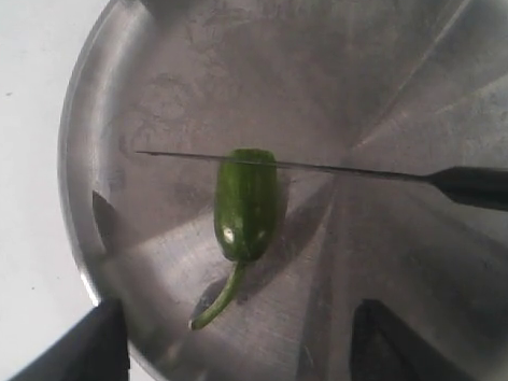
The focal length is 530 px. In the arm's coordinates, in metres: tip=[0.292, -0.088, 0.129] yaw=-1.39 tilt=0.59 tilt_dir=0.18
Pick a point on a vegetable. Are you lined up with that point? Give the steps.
Vegetable: at (247, 212)
Going straight down, the gripper lands at: (237, 329)
Offset right in the image ≈ 0.003 m
Offset up in the image ≈ 0.046 m
Image right, in the arm's axes = (cos(yaw), sin(yaw)) = (cos(-1.39), sin(-1.39)) = (0.180, -0.984)
Image up, in the arm's axes = (-sin(yaw), cos(yaw)) = (0.984, 0.180)
Move = offset right × image right + offset up × image up = 0.003 × (0.180, -0.984) + 0.046 × (0.984, 0.180) = (0.046, 0.005) m
New position = tip + move = (0.292, -0.088) + (0.046, 0.005) = (0.338, -0.083) m
Distance to move = √(0.046² + 0.005²) = 0.046 m
Lined up (within 0.02 m)? 0.046 ≥ 0.02, so no
